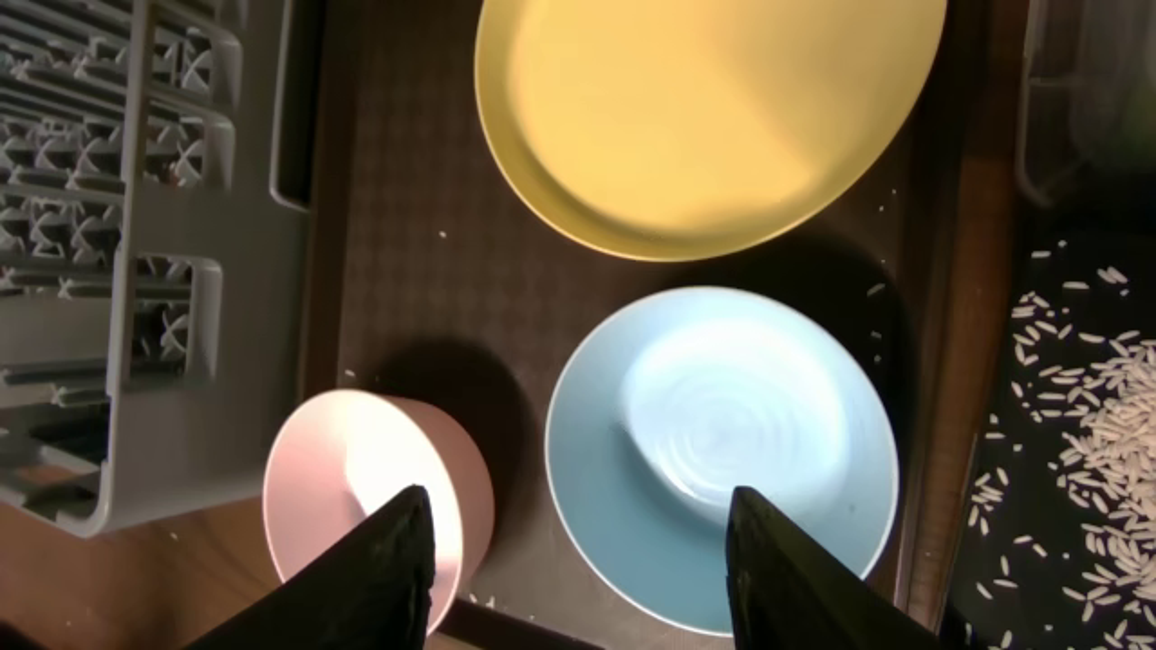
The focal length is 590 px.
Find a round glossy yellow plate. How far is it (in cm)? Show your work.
Pixel: (689, 116)
Edge pixels: (486, 130), (896, 130)
Apparent span = 896 - 486 = 410 px
Real span ≈ 16.6 cm
Depth = focal length * real span / apparent span = 590 * 16.6 / 410 = 23.9 cm
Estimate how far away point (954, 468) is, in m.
0.21
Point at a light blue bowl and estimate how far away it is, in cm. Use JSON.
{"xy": [716, 398], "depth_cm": 24.1}
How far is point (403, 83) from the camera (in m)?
0.31
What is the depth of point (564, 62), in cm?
26.7
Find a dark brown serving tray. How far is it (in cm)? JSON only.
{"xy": [459, 297], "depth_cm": 29.4}
